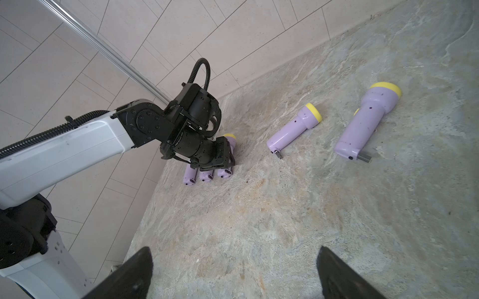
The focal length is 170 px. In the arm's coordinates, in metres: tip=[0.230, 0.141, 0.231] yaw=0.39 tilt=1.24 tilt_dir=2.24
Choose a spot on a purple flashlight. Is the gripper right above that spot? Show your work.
Purple flashlight: pixel (380, 100)
Going straight down, the gripper lands at: (335, 284)
Error right in the picture: about 0.151 m
Error up in the picture: about 0.216 m
Picture right, in the arm's axes = (cos(yaw), sin(yaw)) = (cos(0.39), sin(0.39)) = (0.925, 0.380)
Picture up, in the arm's axes = (-sin(yaw), cos(yaw)) = (-0.380, 0.925)
Move = error right * picture right + error up * picture up = 0.151 * (0.925, 0.380) + 0.216 * (-0.380, 0.925) = (0.058, 0.257) m
New position = tip + move = (0.230, 0.141) + (0.058, 0.257) = (0.288, 0.398) m
Distance to move = sqrt(0.058^2 + 0.257^2) = 0.263 m
Lined up (within 0.02 m)? 0.263 >= 0.02, so no
